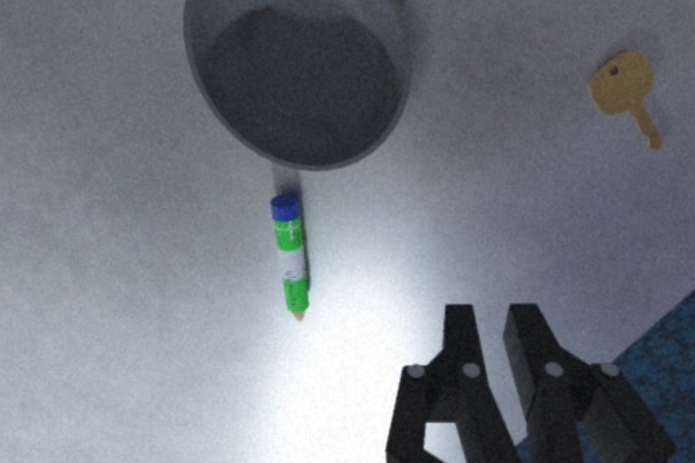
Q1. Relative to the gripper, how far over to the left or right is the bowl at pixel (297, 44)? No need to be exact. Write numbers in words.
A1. Left three inches.

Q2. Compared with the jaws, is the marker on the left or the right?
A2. Left.

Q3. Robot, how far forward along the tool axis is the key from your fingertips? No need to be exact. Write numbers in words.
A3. Four inches.

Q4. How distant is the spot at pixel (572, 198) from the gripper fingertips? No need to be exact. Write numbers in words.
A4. Five inches.

